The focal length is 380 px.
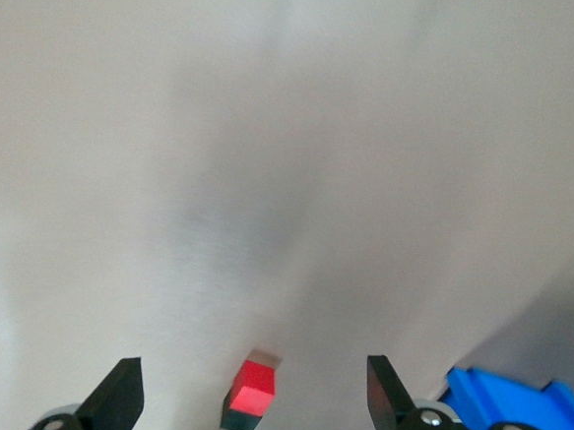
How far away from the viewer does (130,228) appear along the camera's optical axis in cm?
32.9

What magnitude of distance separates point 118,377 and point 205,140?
0.20 meters

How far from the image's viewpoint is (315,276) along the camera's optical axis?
356mm

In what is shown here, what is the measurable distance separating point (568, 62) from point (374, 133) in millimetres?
147

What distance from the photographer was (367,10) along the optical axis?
0.26 m

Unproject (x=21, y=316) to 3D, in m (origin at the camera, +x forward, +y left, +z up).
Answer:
(0.366, 0.262, -0.100)

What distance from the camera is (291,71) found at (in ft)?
0.92

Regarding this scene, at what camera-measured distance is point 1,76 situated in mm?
273

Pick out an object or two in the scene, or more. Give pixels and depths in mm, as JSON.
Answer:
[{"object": "red cube", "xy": [254, 385], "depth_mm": 382}]

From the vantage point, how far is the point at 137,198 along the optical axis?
317mm

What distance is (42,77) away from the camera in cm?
27.4

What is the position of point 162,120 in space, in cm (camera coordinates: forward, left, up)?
(29.1, 9.5, 7.2)

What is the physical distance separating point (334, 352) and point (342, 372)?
31 millimetres

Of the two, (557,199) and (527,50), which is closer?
(527,50)

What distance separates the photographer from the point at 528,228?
34.1 cm

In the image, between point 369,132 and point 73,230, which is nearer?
point 369,132

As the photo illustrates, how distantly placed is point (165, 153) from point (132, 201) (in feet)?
0.17
